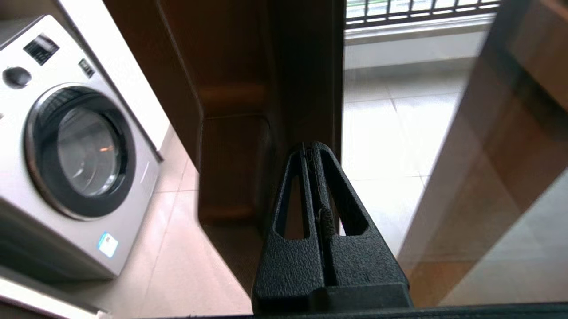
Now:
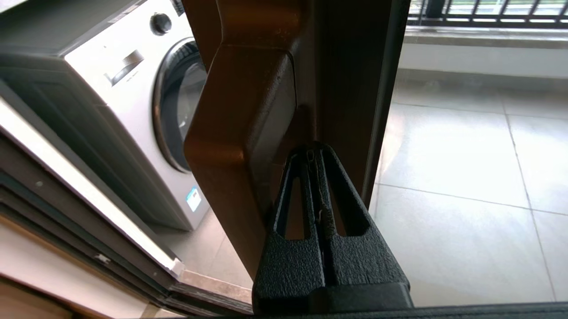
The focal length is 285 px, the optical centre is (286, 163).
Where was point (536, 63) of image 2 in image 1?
[397, 53]
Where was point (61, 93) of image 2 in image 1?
out of view
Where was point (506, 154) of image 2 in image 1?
[394, 134]
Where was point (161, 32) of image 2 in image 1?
[20, 85]
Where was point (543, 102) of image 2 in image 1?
[414, 84]
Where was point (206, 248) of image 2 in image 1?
[134, 291]
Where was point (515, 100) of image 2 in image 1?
[393, 87]
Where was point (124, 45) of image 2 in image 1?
out of view
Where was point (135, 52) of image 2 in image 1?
out of view
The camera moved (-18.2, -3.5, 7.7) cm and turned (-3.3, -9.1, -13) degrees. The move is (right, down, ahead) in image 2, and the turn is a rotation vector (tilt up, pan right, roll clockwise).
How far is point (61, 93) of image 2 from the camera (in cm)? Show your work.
Same point in image 1: out of view, so can't triangulate
Depth by eye ≈ 66.7 cm
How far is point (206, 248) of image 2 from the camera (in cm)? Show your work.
Same point in image 1: (134, 291)
Lens distortion: small
Corrected for the turn = (134, 291) rotated by (3.3, 9.1, 13) degrees = (170, 235)
Parallax in x = 170 − 206 = -36 px
Pixels from centre = 170 − 286 = -116 px
Depth = (focal length × move right − pixels from centre × move ahead) ÷ parallax = (285 × (-18.2) − (-116) × 7.7) ÷ (-36) = (-5187 − (-893.2)) ÷ (-36) = -4293.8 ÷ (-36) = 119.3 cm
